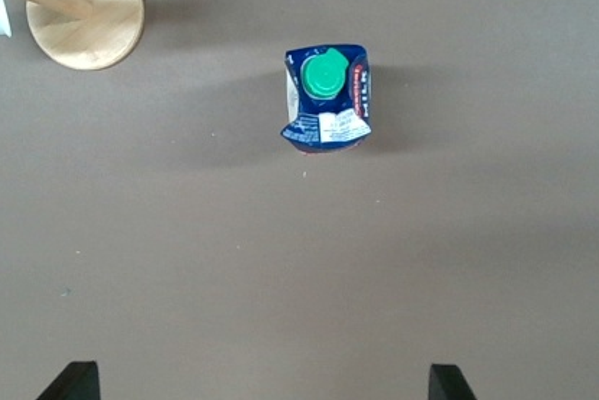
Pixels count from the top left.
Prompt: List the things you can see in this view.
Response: There is a blue carton with a green cap, a round wooden base with a post, a bit of something pale at the upper left edge, and two dark gripper fingertips, over a plain grayish-brown surface.

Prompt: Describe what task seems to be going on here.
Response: The gripper is open with nothing in it, possibly getting ready to pick something up, but the exact task isn't clear.

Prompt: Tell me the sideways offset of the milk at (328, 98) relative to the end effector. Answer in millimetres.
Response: 31 mm to the right to line up with the milk at (328, 98).

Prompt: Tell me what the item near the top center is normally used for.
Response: It is normally used to store and pour a drink, such as milk.

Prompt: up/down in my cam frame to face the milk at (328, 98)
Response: Shift up, then it points at the milk at (328, 98).

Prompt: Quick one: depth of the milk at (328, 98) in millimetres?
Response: Estimated at 406 mm.

